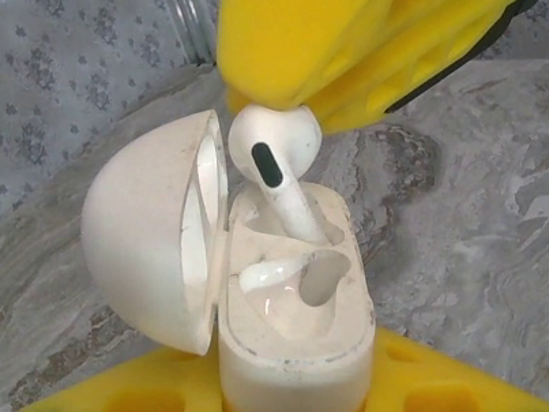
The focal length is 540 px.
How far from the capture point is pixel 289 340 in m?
0.064

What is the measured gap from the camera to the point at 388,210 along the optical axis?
0.423 m

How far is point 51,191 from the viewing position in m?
0.584

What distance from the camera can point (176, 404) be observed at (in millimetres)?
71

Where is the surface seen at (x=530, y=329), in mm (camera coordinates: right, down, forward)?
(150, 72, 315)

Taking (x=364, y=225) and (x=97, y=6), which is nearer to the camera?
(x=364, y=225)

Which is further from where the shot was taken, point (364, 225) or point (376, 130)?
point (376, 130)

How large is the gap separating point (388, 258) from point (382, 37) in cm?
31.1

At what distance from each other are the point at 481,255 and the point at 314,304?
12.67 inches

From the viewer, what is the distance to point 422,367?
0.073 metres

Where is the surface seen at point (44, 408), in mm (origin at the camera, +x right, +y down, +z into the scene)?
(-28, 24, 67)

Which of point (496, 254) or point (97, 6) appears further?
point (97, 6)

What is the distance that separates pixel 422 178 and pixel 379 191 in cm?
3.8

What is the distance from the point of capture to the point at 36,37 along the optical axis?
596 mm

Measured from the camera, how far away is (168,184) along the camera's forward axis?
0.220 feet

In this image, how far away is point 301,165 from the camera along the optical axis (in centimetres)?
9.1

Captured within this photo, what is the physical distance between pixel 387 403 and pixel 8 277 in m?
0.489

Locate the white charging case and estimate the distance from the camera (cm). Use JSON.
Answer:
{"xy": [293, 318], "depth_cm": 7.0}
